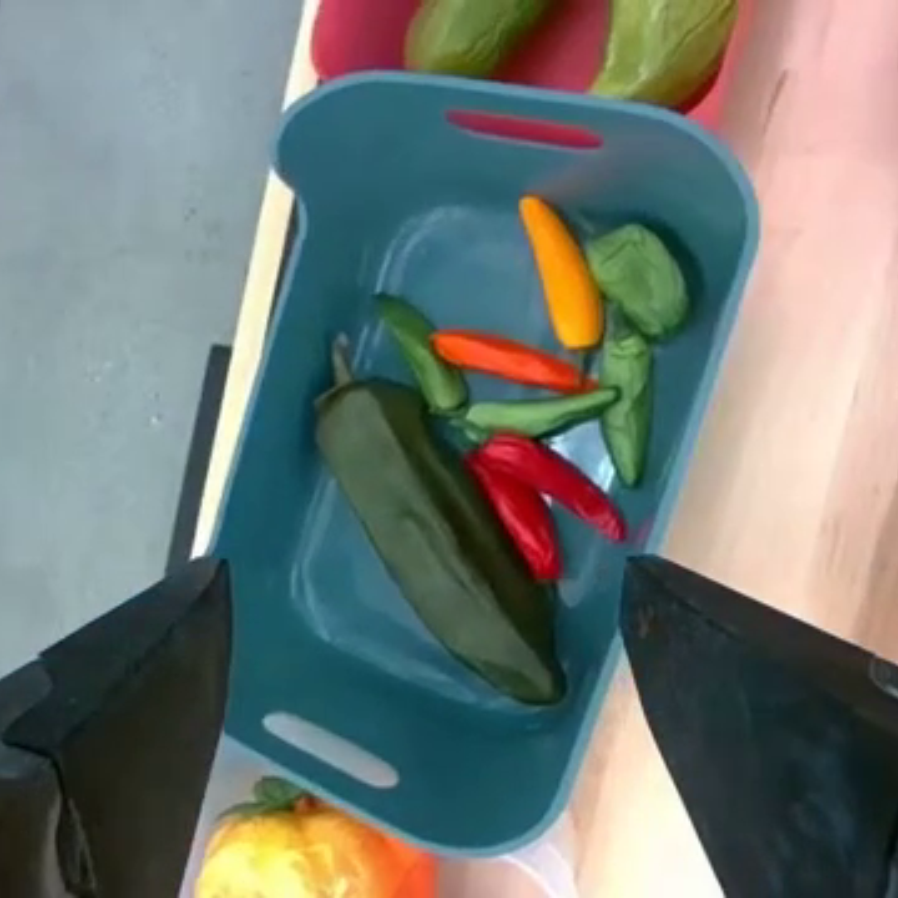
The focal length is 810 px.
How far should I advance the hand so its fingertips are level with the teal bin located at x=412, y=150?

Around 0.182 m to go.

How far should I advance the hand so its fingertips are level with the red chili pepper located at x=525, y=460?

Around 0.159 m to go.

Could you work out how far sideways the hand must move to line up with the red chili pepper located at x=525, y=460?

Should be 0.047 m to the right.

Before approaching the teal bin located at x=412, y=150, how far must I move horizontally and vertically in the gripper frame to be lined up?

It's 0.009 m to the right and 0.060 m up.

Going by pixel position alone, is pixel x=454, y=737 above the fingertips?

No.

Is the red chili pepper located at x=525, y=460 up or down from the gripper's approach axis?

Go down.

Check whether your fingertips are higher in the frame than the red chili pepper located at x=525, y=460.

No.

